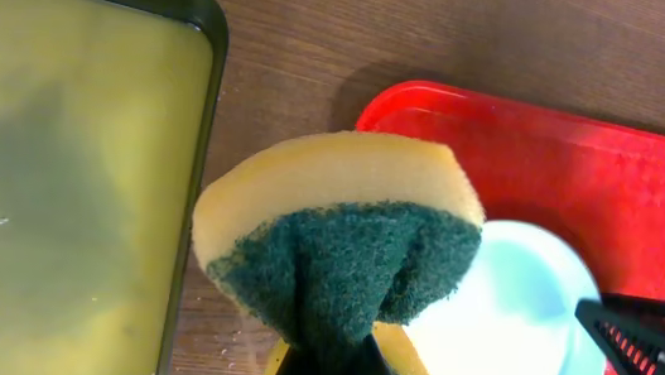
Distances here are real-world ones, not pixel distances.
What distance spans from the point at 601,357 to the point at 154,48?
0.371 metres

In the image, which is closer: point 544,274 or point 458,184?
point 458,184

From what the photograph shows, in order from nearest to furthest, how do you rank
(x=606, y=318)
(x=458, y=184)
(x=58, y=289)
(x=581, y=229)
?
1. (x=458, y=184)
2. (x=58, y=289)
3. (x=606, y=318)
4. (x=581, y=229)

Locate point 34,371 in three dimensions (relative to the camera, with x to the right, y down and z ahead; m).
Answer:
(-0.160, 0.099, 0.219)

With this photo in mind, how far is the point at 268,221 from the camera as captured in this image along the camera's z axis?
6.4cm

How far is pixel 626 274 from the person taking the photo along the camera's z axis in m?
0.326

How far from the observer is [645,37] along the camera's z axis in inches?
13.10

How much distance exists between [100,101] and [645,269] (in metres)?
0.417

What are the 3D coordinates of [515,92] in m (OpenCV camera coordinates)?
(0.135, -0.070, 0.300)

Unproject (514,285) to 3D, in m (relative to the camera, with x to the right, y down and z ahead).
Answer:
(0.132, 0.071, 0.293)

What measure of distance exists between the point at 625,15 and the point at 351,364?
1.260 feet

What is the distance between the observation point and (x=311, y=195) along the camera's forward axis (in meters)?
0.065

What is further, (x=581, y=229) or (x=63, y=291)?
(x=581, y=229)

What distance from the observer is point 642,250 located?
33.1cm

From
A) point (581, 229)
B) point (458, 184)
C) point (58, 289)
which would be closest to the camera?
point (458, 184)

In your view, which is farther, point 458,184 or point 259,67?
point 259,67

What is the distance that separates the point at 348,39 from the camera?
0.874 ft

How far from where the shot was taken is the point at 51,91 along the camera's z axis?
219 mm

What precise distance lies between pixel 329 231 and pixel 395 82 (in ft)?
0.744

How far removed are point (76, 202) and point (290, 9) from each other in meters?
0.168

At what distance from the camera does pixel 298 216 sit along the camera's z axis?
6.4cm

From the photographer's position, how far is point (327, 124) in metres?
0.263

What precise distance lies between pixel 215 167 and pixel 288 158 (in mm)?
188
